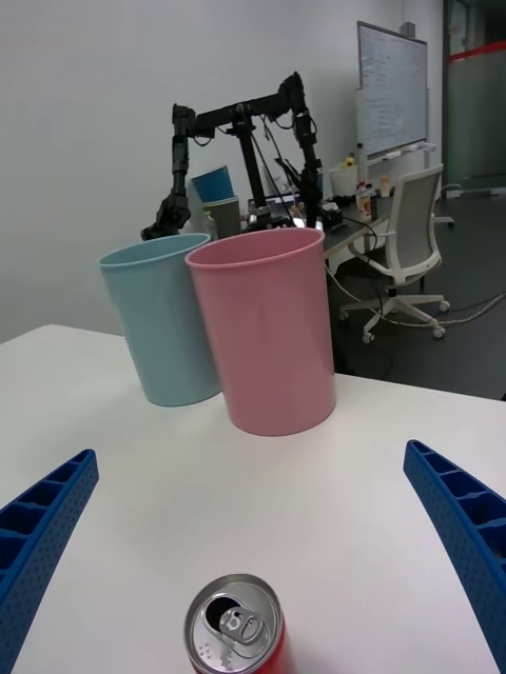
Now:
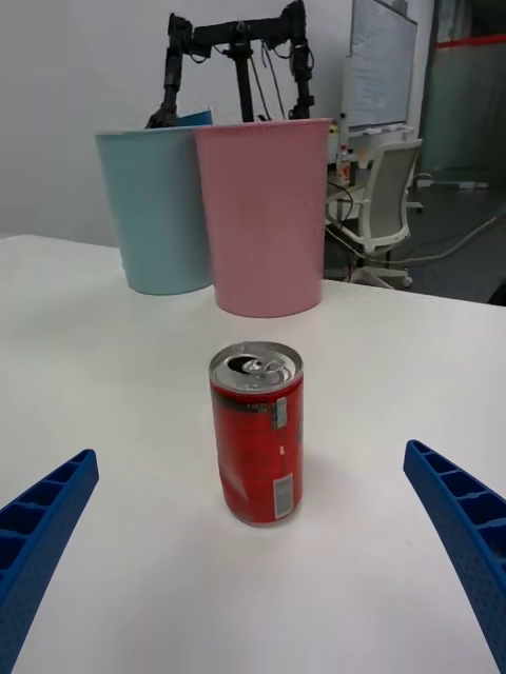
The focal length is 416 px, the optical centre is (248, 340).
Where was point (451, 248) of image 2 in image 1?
[489, 262]
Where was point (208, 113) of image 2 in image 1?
[224, 168]
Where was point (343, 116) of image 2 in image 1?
[360, 146]
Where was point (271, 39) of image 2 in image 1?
[272, 113]
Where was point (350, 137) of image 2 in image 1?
[369, 165]
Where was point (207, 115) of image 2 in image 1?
[223, 171]
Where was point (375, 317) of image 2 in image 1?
[393, 430]
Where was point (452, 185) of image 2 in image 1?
[484, 192]
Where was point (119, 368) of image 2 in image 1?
[129, 515]
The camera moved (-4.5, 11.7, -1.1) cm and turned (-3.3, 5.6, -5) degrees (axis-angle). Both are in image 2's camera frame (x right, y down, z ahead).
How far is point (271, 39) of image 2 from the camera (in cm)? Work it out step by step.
In image 1: (272, 113)
Lens distortion: too large to triangulate
Depth by eye ≈ 98.3 cm
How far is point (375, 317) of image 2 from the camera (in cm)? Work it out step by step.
In image 1: (393, 430)
Lens distortion: small
Corrected for the turn = (393, 430) rotated by (3.3, -5.6, 5) degrees = (341, 413)
Shift in y = 413 - 317 = 96 px
Pixels from centre = 413 - 340 = 73 px
Depth = (focal length * move down - pixels from centre * move ahead) / shift = (416 * 11.7 - 73 * (-1.1)) / 96 = (4867.2 - (-80.3)) / 96 = 4947.5 / 96 = 51.5 cm
